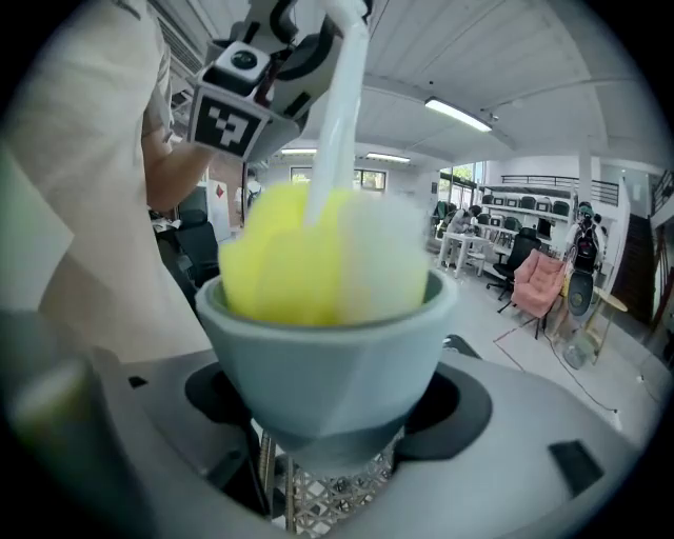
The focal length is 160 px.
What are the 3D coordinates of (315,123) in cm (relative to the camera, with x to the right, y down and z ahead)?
(-41.4, -296.1, 259.4)

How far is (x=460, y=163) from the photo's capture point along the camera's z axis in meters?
3.428

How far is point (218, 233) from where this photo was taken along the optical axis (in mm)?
1945

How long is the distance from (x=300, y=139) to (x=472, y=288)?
15.023ft

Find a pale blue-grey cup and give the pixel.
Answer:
(326,358)

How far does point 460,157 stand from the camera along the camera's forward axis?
121.92 inches

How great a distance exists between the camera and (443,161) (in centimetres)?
355.0

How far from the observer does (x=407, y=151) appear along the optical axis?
335.1 centimetres

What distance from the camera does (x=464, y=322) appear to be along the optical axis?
1.461 metres

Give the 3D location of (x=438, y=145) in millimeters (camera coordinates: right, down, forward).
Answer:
(2492, -2945, 2876)

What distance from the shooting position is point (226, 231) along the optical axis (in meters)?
2.180

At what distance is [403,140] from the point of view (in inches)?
118.67
